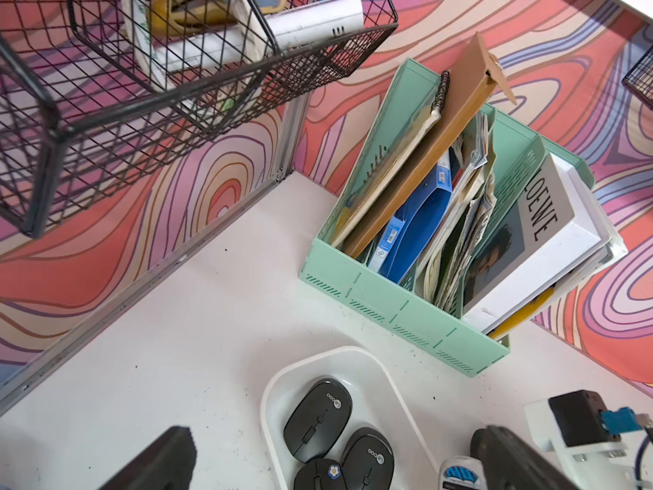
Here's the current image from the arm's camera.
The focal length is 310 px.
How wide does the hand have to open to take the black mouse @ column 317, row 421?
57 mm
